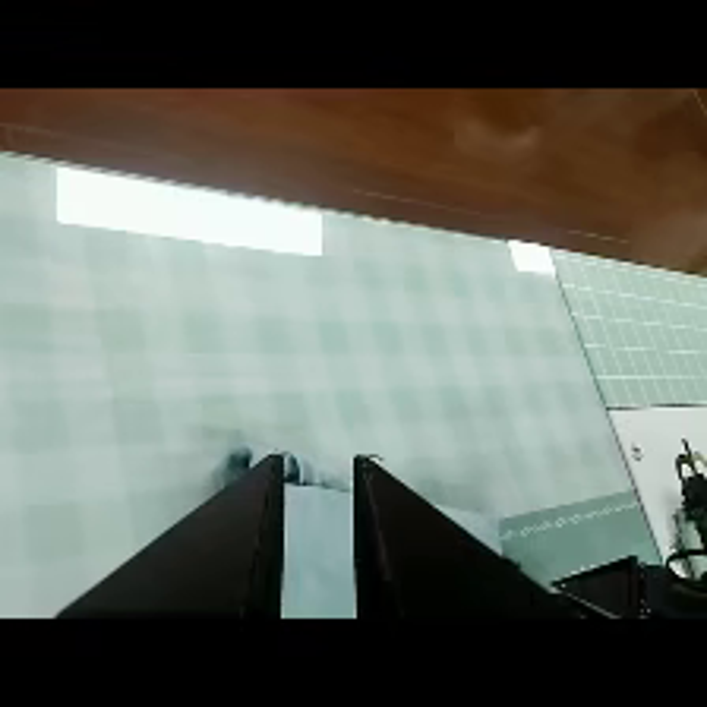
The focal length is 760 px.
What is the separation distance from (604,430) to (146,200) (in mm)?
661

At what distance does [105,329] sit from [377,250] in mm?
360

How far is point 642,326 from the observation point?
1.188 metres

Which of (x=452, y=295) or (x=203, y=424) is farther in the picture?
(x=452, y=295)

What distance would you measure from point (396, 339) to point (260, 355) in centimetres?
18.5

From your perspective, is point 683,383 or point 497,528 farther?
point 683,383

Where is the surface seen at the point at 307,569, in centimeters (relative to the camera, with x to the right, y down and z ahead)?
(-1.8, 17.2, 64.0)

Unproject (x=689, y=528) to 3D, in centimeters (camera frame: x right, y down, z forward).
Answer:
(48.4, 21.9, 101.8)

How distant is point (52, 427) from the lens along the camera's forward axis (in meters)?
0.551

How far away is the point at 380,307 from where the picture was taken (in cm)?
82.8

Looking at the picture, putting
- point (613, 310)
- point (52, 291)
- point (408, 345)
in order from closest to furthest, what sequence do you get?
1. point (52, 291)
2. point (408, 345)
3. point (613, 310)

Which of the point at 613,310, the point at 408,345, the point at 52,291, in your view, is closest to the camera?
the point at 52,291

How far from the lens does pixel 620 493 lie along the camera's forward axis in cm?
96.4

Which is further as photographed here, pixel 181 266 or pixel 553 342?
pixel 553 342

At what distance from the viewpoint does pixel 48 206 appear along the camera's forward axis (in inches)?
24.54

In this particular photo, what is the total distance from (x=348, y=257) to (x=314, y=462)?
9.98 inches

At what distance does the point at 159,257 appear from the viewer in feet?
2.206

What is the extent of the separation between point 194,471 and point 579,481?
524 mm

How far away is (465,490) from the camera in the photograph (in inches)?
31.23

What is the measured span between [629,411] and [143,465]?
72.0 centimetres

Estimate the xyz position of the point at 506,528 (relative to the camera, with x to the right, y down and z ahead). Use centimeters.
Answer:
(18.9, 17.4, 80.8)

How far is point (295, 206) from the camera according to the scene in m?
0.808

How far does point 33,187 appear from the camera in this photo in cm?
62.1
